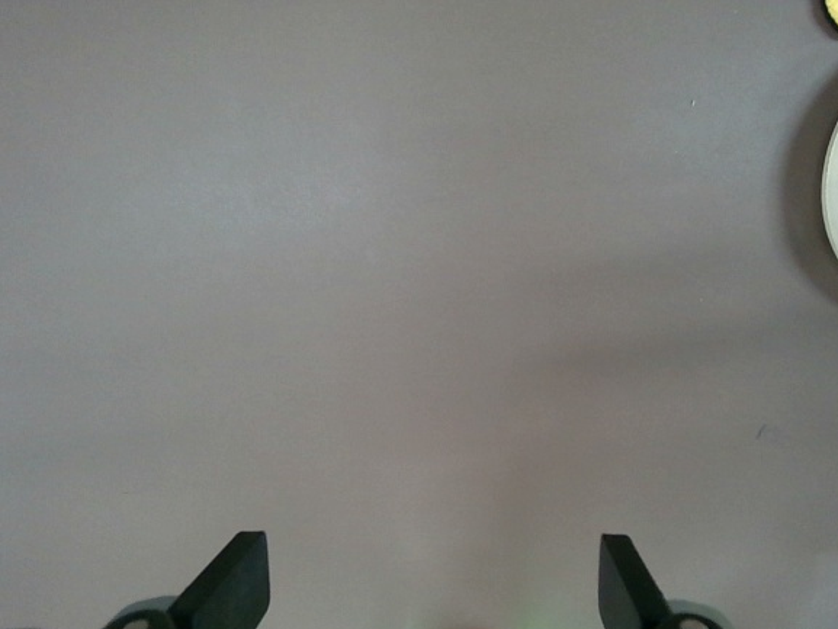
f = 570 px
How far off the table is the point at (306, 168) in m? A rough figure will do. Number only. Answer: 0.00
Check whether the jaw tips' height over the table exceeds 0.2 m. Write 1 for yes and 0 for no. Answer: 1.
